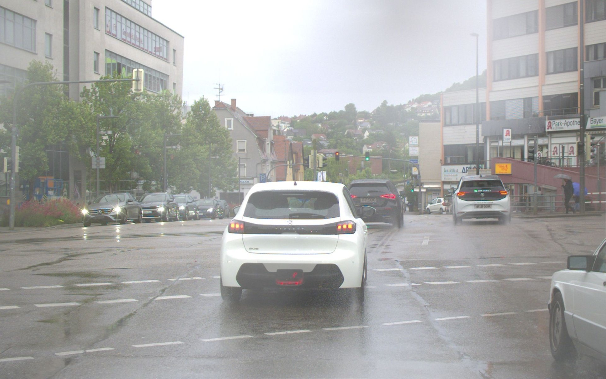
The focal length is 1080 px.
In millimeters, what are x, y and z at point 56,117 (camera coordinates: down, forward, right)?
(-3768, 60448, -13649)

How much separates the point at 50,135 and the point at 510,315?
51.9 metres

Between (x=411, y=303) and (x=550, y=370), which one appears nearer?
(x=550, y=370)

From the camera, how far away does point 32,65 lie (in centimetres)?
6998

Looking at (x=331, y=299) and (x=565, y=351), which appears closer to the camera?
(x=565, y=351)

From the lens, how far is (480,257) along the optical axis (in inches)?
792

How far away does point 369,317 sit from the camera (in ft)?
38.3

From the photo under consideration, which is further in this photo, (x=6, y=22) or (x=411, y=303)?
(x=6, y=22)

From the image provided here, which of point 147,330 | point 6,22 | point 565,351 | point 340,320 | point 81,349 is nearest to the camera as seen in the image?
point 565,351

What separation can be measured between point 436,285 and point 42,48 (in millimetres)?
60950

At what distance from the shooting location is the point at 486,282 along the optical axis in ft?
51.4

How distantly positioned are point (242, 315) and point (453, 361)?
3.20m

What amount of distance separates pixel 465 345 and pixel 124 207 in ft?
125

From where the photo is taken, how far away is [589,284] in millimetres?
8198

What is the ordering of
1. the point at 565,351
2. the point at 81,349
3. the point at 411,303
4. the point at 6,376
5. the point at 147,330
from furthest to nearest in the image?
the point at 411,303, the point at 147,330, the point at 81,349, the point at 565,351, the point at 6,376

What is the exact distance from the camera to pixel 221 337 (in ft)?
32.3

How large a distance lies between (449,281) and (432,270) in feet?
5.71

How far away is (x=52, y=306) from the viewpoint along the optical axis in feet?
41.0

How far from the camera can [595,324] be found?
7850 millimetres

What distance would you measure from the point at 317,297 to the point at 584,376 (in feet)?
12.9

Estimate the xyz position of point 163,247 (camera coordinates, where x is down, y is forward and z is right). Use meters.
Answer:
(1.33, 23.49, -2.98)

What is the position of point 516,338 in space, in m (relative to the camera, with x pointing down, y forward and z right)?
(1.46, 10.39, 2.07)

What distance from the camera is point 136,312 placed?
12.1 meters
